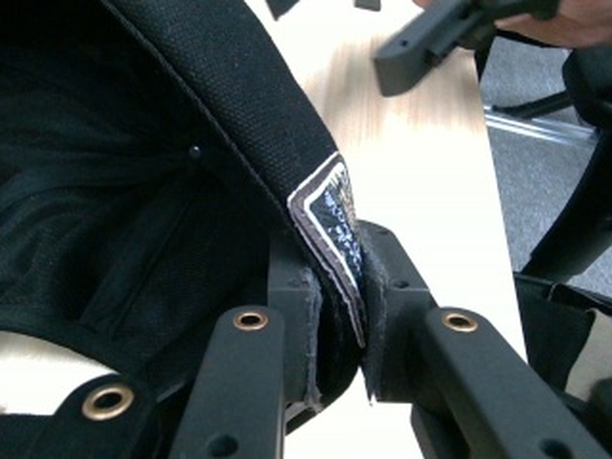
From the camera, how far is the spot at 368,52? 28.9 cm
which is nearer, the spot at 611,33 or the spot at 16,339 the spot at 16,339
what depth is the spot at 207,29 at 7.4 cm
